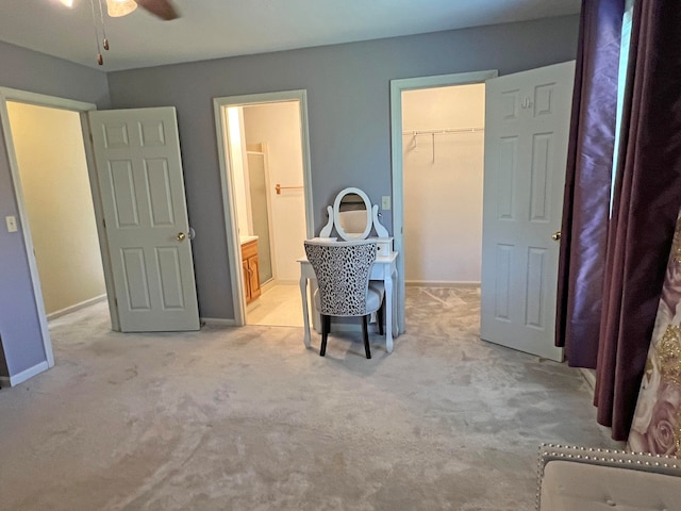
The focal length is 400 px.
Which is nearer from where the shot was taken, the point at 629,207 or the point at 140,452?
the point at 629,207

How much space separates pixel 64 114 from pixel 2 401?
330 cm

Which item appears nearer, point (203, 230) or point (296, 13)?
point (296, 13)

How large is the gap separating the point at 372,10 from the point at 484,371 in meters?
2.53

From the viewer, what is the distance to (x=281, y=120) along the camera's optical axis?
513cm

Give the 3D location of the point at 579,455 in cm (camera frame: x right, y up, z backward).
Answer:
(71, -59, -119)

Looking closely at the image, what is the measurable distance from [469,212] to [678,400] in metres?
3.43

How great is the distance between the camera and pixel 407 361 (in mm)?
3014

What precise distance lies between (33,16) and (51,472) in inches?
103

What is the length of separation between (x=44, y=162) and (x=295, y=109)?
283 centimetres

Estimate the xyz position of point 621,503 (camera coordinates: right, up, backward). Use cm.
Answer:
(73, -64, -105)

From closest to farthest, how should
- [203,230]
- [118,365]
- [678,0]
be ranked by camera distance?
[678,0]
[118,365]
[203,230]

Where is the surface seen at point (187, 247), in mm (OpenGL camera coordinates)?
(-1402, 73, -3709)

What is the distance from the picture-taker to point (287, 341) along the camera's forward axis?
11.5 ft

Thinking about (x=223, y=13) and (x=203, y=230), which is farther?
(x=203, y=230)

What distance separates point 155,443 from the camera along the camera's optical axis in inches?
85.6

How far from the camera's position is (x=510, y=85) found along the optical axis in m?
2.86

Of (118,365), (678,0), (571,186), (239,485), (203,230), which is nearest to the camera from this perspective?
(678,0)

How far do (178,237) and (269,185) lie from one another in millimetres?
1882

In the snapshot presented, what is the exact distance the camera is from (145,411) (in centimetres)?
248

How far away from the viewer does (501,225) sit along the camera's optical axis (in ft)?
10.1

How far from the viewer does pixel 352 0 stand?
2459mm

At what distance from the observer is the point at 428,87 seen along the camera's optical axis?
3.19 metres
